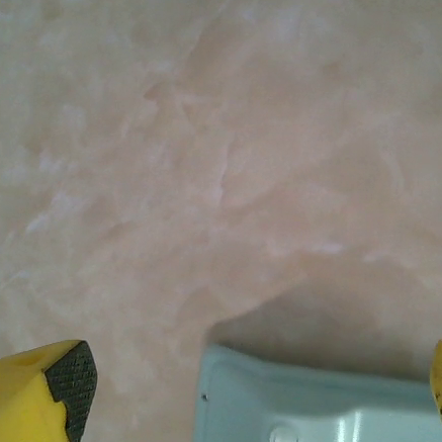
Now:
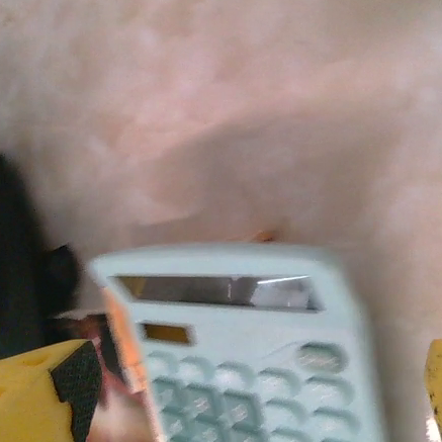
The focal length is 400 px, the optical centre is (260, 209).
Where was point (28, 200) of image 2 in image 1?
out of view
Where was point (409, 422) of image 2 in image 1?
out of view
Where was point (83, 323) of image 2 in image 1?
out of view
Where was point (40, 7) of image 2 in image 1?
out of view
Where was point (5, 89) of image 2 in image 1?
out of view
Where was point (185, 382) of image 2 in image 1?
out of view
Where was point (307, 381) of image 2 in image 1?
out of view
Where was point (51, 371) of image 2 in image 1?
on the gripper
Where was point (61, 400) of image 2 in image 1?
on the gripper
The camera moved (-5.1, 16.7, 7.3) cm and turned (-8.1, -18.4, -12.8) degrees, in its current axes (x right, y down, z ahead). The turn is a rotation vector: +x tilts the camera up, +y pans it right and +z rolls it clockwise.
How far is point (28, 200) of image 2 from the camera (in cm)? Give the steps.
In image 1: out of view, so can't triangulate
Depth by eye ≈ 35.0 cm
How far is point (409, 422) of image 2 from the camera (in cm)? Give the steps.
In image 1: out of view, so can't triangulate
Depth by eye ≈ 17.0 cm
